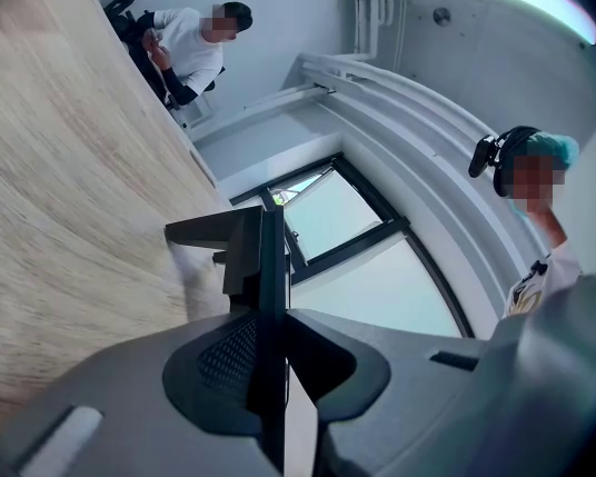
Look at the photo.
In this image, the depth of pixel x=287, y=138 is roughly 4.6 feet.
The distance from the camera to pixel x=386, y=198 is 4.3 feet.
The depth at pixel x=347, y=219 is 4.8 feet.
Pixel x=272, y=105 lies at roughly 4.7 feet from the camera.
As the crow flies, pixel x=287, y=138 to pixel x=404, y=256 is 4.5 feet.
Relative to the camera, pixel x=269, y=112 sits at a depth of 5.3 feet.
Relative to the camera, pixel x=404, y=256 sits at a depth of 3.8 feet.
The distance from the camera to pixel x=230, y=175 comes out to 4.1 feet.
